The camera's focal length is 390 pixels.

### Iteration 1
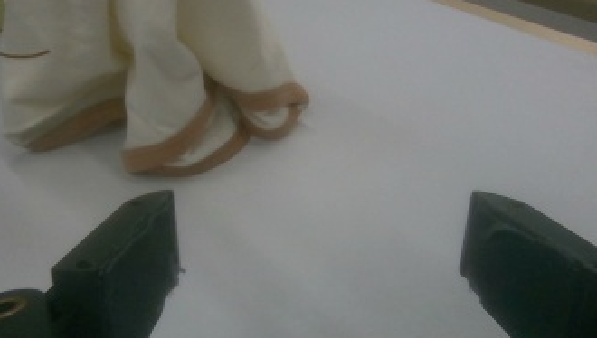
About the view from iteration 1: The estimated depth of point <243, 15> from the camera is 0.196 metres.

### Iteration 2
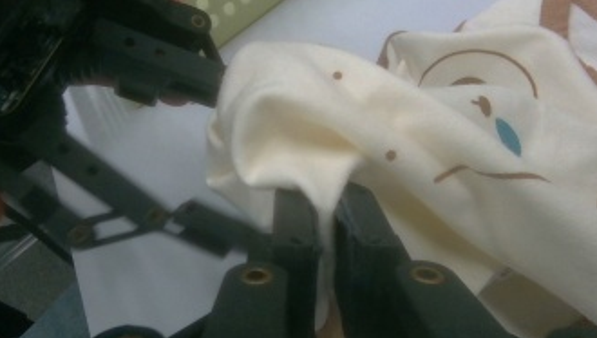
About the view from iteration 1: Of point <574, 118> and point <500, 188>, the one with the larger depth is point <574, 118>.
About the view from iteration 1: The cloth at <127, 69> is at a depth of 0.201 metres.

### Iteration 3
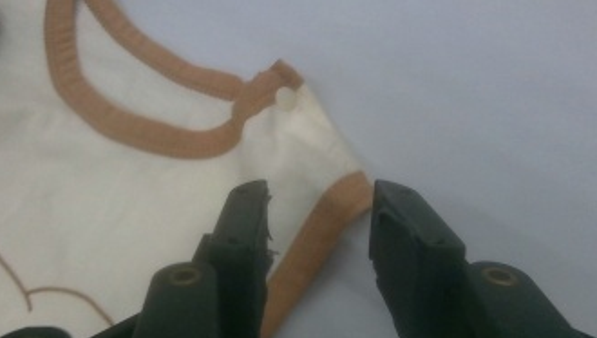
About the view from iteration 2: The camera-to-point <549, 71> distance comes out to 0.172 metres.
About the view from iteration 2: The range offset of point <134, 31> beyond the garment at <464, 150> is 0.053 metres.

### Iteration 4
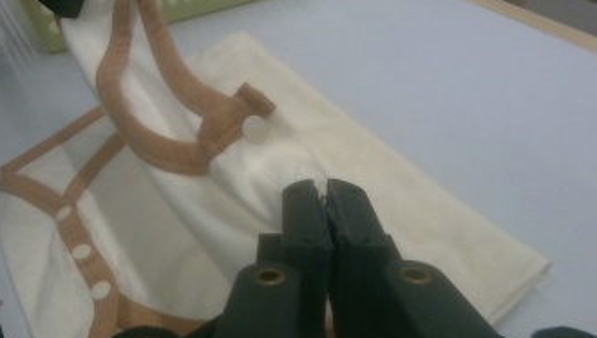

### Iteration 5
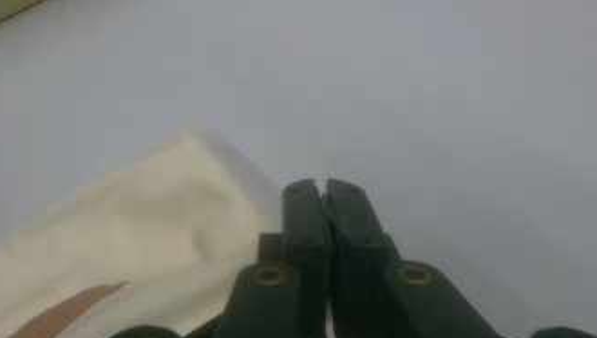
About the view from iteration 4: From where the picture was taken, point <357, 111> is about 0.298 metres away.
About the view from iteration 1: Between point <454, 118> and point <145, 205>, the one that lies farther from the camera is point <454, 118>.
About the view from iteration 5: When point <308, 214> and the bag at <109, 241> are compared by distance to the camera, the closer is point <308, 214>.
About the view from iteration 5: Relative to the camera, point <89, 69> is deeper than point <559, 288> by 0.081 metres.
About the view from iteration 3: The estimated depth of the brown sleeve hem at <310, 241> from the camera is 0.118 metres.
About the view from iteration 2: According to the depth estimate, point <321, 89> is 0.098 metres from the camera.
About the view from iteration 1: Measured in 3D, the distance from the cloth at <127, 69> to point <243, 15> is 0.066 metres.
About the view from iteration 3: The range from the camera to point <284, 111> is 0.140 metres.
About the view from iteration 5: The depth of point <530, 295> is 0.134 metres.
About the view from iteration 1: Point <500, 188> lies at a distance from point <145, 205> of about 0.202 metres.
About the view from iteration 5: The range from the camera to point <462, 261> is 0.142 metres.
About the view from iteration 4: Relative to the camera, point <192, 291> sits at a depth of 0.181 metres.
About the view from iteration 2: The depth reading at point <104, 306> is 0.212 metres.
